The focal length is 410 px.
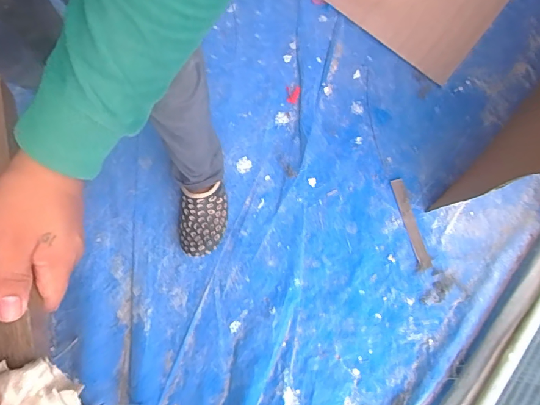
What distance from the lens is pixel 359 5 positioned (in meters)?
1.166

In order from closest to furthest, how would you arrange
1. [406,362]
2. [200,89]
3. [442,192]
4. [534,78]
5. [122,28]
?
1. [122,28]
2. [200,89]
3. [406,362]
4. [442,192]
5. [534,78]

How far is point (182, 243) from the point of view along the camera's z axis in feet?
3.170

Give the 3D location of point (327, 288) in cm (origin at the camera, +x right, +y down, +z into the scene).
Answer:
(13.7, 20.1, 94.3)

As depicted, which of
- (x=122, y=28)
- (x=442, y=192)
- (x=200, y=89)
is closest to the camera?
(x=122, y=28)

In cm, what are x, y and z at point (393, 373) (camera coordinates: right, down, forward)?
(27.2, 37.6, 87.1)

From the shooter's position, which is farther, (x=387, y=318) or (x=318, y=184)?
(x=318, y=184)

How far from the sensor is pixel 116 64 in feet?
0.984

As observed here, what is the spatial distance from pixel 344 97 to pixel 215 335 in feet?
2.352

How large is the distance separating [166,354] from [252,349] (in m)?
0.189

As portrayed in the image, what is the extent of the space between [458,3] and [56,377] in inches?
46.56

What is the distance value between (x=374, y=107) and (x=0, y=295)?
985mm

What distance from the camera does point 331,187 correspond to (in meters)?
1.022

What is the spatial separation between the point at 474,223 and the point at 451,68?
0.448m

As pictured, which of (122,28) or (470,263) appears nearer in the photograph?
(122,28)

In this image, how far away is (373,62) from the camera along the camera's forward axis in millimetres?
1150

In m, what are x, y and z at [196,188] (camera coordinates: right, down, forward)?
(-0.170, -0.033, 0.963)

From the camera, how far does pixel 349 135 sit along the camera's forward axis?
3.543 feet

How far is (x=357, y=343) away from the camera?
2.949ft

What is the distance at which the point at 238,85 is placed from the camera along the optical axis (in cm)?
114.5

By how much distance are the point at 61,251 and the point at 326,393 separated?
719 millimetres

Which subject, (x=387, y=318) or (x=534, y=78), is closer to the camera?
(x=387, y=318)

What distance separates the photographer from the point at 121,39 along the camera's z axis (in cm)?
29.2
